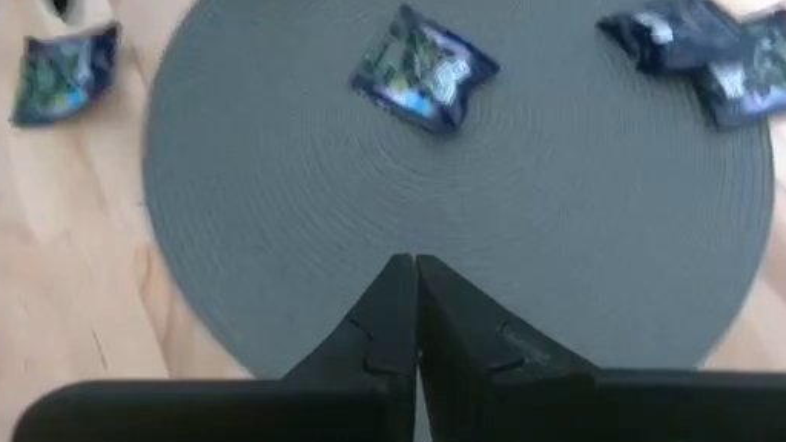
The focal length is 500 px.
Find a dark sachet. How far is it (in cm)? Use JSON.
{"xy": [422, 68], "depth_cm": 30.1}
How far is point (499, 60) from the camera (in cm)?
31.3
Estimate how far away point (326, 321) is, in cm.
26.4
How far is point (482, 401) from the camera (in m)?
0.062
